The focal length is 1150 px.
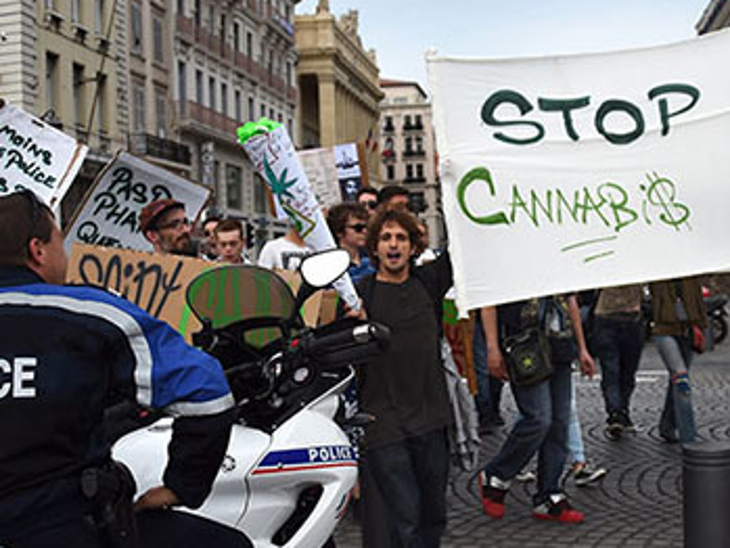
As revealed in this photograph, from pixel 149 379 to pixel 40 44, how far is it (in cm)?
3652

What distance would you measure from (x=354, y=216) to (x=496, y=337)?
1.50 meters

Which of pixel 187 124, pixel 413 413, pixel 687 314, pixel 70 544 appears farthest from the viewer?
pixel 187 124

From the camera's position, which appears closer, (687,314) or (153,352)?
(153,352)

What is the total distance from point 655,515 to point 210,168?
45.7 metres

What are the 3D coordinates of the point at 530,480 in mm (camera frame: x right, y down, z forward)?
(1126, 1406, 7783)

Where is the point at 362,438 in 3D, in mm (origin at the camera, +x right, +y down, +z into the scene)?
(-6, 693, 4887)

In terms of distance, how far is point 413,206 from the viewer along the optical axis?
6139 mm

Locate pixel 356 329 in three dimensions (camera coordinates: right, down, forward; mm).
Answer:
(-22, 160, 3335)

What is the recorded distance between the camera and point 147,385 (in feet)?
8.45

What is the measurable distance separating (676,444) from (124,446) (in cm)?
638

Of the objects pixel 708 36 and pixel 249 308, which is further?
pixel 708 36

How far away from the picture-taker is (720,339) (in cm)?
2035

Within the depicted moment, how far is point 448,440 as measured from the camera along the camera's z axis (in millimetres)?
5063

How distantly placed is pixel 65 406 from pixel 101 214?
5320 mm

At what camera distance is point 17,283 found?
2.63 m

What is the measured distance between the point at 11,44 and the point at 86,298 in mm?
35512

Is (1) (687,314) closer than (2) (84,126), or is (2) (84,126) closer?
(1) (687,314)

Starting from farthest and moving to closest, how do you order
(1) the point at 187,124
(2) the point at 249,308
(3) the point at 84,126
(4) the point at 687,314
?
(1) the point at 187,124, (3) the point at 84,126, (4) the point at 687,314, (2) the point at 249,308

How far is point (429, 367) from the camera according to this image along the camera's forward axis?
16.1 feet

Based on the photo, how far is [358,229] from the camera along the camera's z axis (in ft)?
23.7

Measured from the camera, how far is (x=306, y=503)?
3392 millimetres

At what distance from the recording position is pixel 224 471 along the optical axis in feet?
10.5
